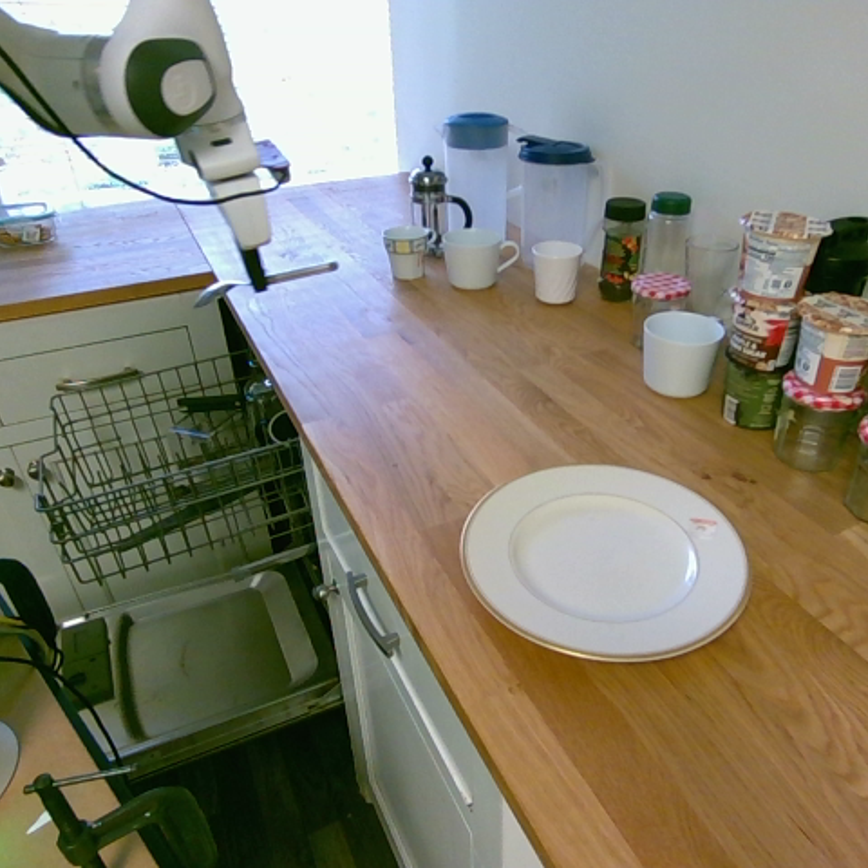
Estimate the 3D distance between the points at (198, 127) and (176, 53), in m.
0.096
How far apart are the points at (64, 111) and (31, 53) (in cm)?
5.3
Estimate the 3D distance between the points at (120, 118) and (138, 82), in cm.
4.2
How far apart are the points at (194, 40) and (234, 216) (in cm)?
16.9
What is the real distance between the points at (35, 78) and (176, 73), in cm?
13.3
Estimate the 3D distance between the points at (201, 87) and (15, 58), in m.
0.159
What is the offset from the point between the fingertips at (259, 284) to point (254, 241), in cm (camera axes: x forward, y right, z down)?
-13.9, 4.0, -2.0
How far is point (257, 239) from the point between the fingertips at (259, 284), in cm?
14.7
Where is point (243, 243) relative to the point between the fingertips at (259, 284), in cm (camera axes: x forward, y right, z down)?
-14.3, 2.9, -1.6
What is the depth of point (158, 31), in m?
0.664
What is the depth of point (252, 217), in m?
0.777
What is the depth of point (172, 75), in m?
0.662
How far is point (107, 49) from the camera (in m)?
0.641
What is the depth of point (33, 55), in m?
0.658
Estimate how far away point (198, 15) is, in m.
0.698
